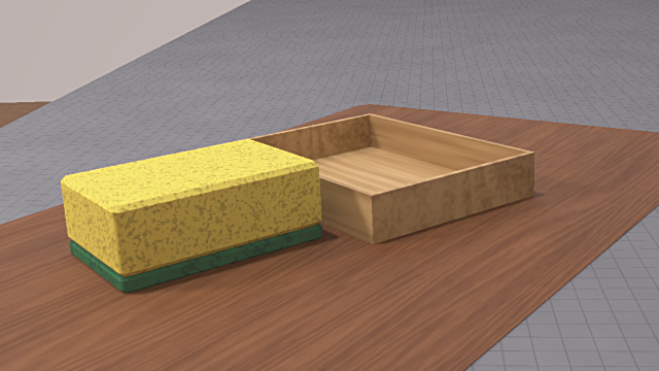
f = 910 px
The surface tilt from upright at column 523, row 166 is 0°.
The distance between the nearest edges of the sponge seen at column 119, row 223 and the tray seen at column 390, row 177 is 0.010 m.
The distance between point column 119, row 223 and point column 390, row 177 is 0.167 m.
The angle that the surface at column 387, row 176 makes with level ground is 0°.
